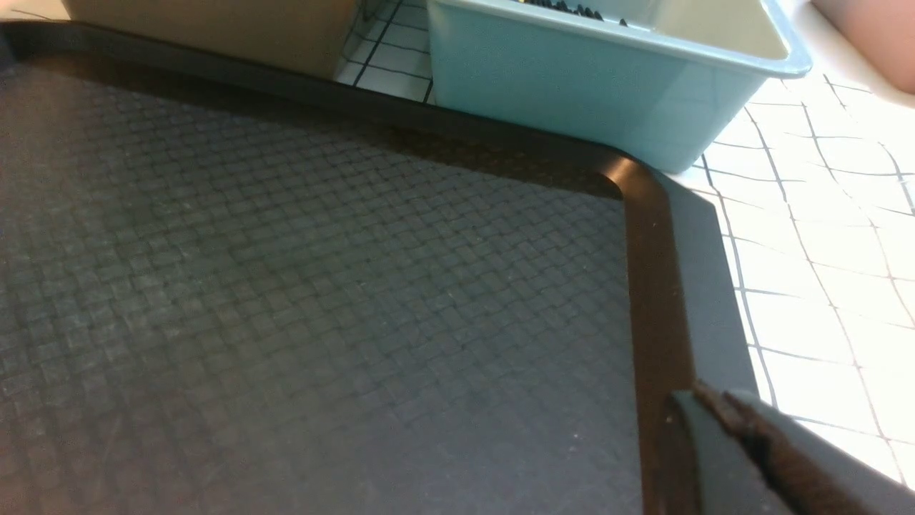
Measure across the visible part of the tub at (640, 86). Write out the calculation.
Actual span ≈ 16.0 cm
Opposite edges: (434, 85), (759, 85)
Span in pixels = 759 - 434 = 325 px
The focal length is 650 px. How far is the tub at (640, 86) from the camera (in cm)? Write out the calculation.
Depth = focal length · actual span / span in pixels = 650 · 16.0 / 325 = 32.0 cm
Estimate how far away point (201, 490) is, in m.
0.19
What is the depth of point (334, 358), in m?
0.23
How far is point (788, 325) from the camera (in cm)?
27.3
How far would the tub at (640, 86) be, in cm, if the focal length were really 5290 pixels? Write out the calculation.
Depth = focal length · actual span / span in pixels = 5290 · 16.0 / 325 = 260.4 cm
